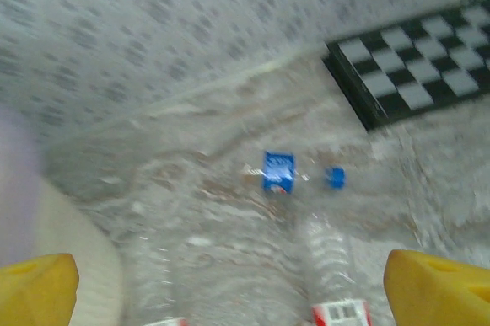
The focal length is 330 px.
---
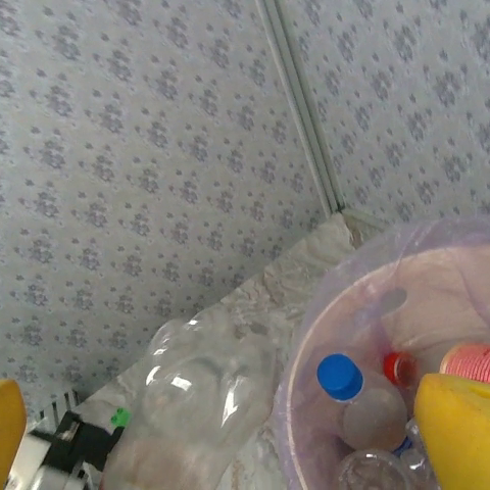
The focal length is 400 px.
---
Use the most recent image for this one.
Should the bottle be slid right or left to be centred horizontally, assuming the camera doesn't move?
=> Left
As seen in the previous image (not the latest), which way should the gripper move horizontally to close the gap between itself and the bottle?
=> Left
